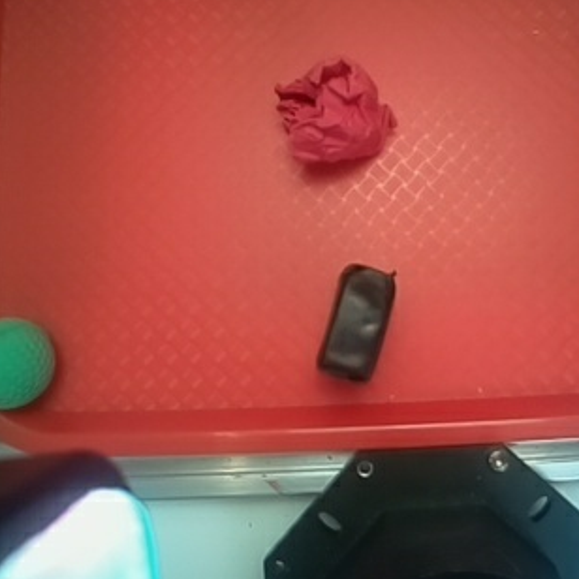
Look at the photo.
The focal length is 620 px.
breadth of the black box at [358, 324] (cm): 2.3
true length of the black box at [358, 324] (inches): 1.8
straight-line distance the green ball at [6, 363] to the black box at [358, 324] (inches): 6.0
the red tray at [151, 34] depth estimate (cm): 30.3
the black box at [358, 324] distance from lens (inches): 9.8
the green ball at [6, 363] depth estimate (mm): 260
